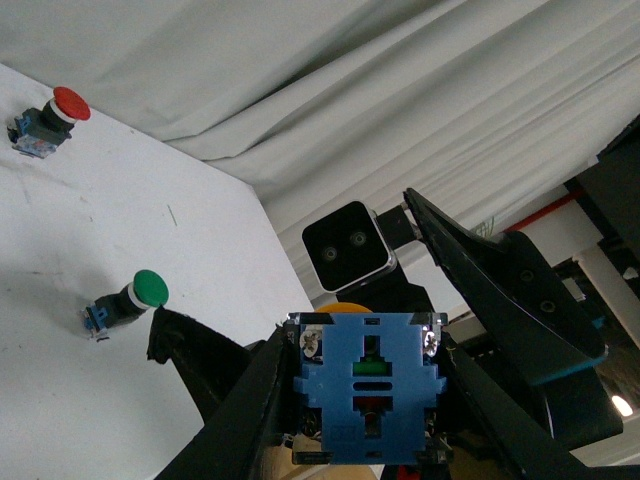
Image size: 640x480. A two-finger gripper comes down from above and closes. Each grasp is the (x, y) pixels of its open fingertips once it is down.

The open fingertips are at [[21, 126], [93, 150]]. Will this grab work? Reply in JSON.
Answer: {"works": false, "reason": "slips"}

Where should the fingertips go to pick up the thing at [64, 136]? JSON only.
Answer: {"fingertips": [[36, 96], [73, 141]]}

